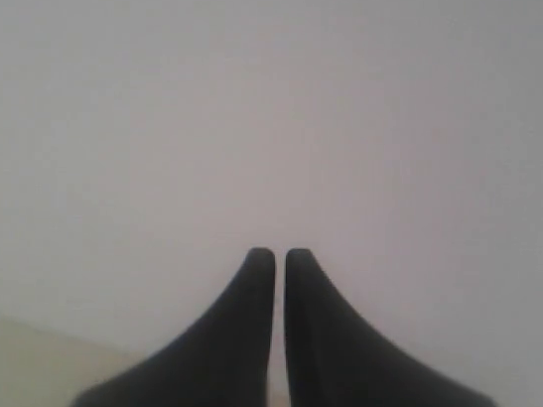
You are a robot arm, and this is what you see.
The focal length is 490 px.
Tell me how far into the scene point (x=41, y=310) sits, measured from the camera. (Unit: centimeters)
71.0

Am I right that point (x=365, y=402) is closer to the camera than point (x=53, y=332), or not? (Y/N)
Y

How far is point (x=369, y=92) from me, looking through this camera? (Unit: centimeters)
53.8

In three-dimensional space, how far apart are point (x=492, y=53) and point (x=240, y=13)? (Unit: centimeters)
28.0

Point (x=155, y=327) or point (x=492, y=53): which one is nearer the camera?
point (x=492, y=53)

How far does the camera sit from point (x=240, y=13)? (Unit: centimeters)
54.7

I'm wondering how far point (x=41, y=310) is from point (x=369, y=92). (Unit: centimeters)
53.7

